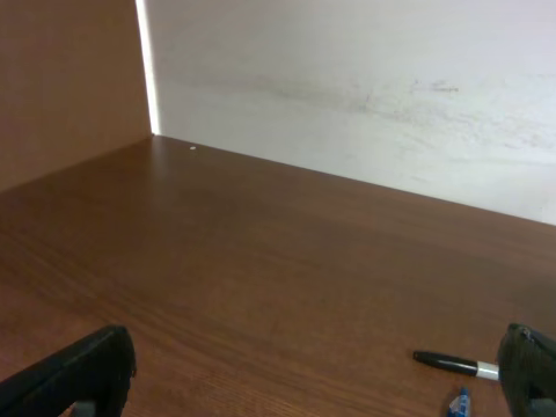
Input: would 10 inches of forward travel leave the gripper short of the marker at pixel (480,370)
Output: No
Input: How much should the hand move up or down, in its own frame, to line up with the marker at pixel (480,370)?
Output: 18.1 centimetres down
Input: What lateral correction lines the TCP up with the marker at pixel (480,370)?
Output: 13.1 centimetres to the right
